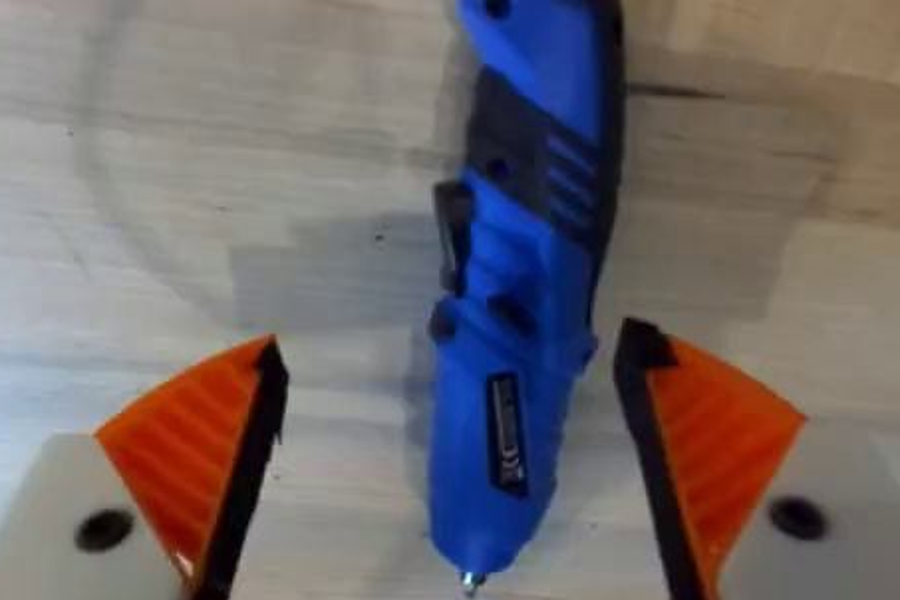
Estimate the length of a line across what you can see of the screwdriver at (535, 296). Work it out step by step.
True size: about 4.6 cm
Opposite edges: (445, 289), (593, 302)
Size in pixels = sqrt((593 - 445)^2 + (302 - 289)^2) = 149 px
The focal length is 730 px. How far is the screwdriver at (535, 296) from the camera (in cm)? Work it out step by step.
Depth = focal length * true size / size in pixels = 730 * 4.6 / 149 = 22.5 cm
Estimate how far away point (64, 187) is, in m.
0.231
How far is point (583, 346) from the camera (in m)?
0.234
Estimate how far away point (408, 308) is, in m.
0.259
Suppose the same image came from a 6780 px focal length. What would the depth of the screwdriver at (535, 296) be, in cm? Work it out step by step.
Depth = focal length * true size / size in pixels = 6780 * 4.6 / 149 = 209.3 cm
